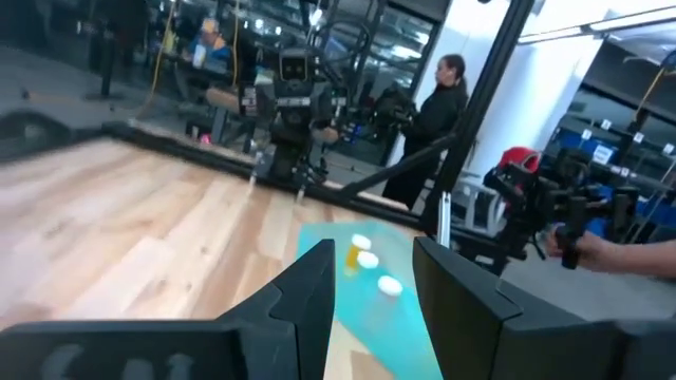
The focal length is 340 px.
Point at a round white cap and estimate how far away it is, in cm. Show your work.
Location: (391, 288)
Opposite edges: (378, 280), (401, 291)
Apparent span = √((401 - 378)² + (291 - 280)²) = 25 px
True span ≈ 2.8 cm
Distance from the camera = focal length · true span / apparent span = 340 · 2.8 / 25 = 38.1 cm
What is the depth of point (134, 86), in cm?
365.9
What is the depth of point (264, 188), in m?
0.739
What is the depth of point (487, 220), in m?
2.426
